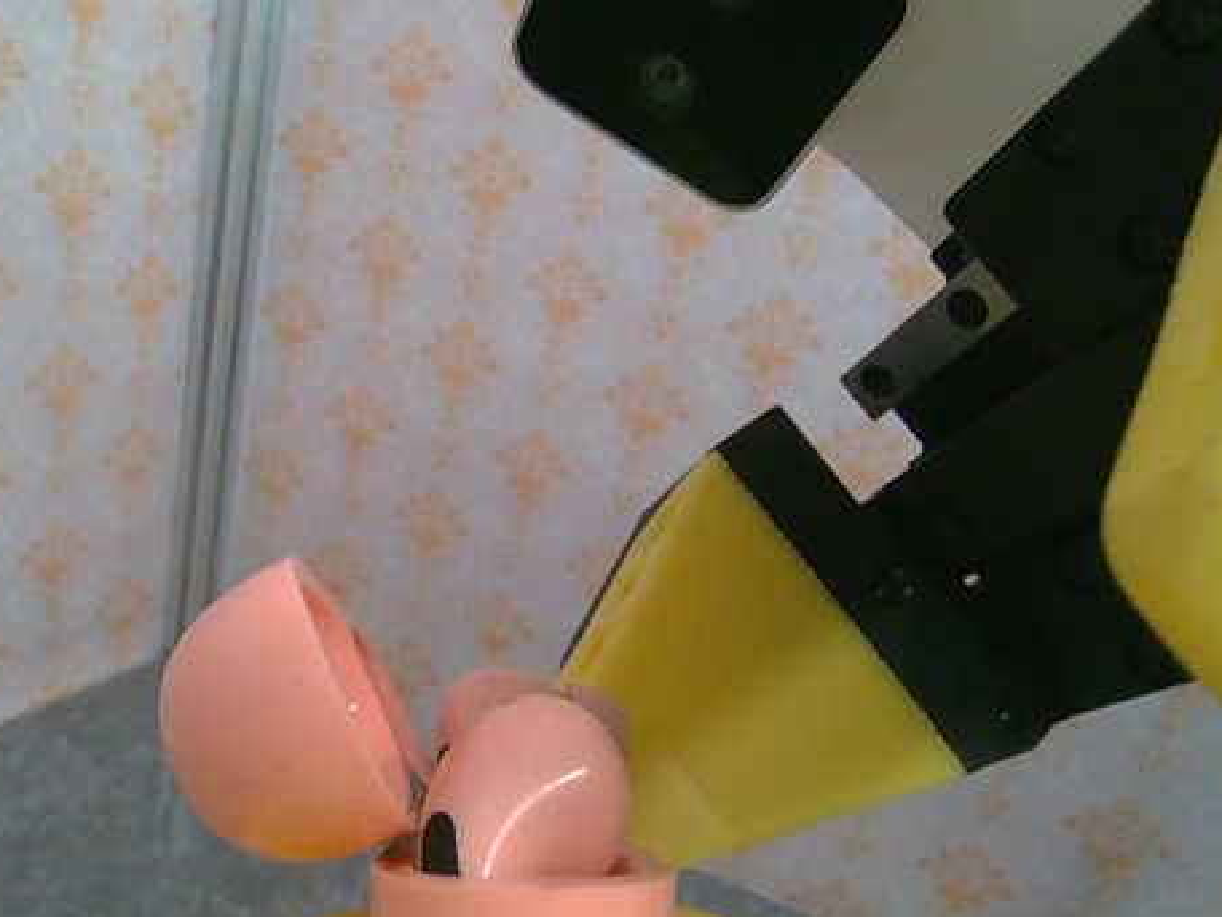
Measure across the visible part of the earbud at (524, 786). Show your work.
Actual size: about 1.5 cm
Opposite edges: (430, 786), (628, 786)
Size in the image = 628 - 430 = 198 px
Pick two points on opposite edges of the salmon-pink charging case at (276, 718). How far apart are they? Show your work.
Actual size: about 1.9 cm
Opposite edges: (213, 603), (352, 854)
Size in the image = sqrt((352 - 213)^2 + (854 - 603)^2) = 287 px
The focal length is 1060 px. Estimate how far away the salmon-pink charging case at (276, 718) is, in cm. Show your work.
Distance = focal length * actual size / size in the image = 1060 * 1.9 / 287 = 7.0 cm
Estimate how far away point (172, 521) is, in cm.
85.0
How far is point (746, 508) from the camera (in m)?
0.15
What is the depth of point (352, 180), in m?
0.75
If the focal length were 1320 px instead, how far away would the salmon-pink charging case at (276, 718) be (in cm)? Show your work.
Distance = focal length * actual size / size in the image = 1320 * 1.9 / 287 = 8.7 cm
